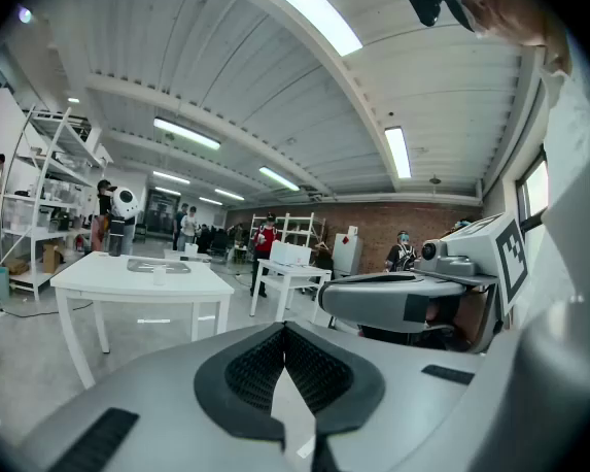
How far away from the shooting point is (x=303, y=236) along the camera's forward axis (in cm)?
514.3

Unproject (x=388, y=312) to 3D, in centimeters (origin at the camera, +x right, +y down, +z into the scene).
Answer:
(6.6, 5.2, 9.3)

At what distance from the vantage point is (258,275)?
6.487ft

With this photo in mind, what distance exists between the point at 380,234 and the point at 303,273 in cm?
282.9

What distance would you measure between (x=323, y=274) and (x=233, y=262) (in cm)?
432.9

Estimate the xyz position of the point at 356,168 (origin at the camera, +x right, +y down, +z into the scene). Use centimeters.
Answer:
(139.3, -151.8, 327.4)

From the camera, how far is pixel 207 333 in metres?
1.33

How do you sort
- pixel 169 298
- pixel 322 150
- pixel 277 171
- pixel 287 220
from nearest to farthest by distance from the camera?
pixel 169 298, pixel 322 150, pixel 277 171, pixel 287 220

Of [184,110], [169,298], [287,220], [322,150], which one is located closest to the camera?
[169,298]

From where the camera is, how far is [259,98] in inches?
70.83

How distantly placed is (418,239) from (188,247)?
5.06m

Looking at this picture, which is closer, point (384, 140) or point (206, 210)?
point (384, 140)

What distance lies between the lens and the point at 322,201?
15.209ft

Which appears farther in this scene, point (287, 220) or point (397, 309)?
point (287, 220)

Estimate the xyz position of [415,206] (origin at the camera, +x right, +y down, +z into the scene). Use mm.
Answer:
(2857, -715, 3214)

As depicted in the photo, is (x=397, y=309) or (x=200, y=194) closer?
(x=397, y=309)

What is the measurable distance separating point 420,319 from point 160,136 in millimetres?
4756

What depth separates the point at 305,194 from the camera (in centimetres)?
479.0

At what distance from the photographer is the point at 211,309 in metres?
1.83

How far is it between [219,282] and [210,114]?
2.79 meters

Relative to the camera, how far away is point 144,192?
4.70 meters

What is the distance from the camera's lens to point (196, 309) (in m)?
1.03

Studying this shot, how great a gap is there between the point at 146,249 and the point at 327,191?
6064 mm
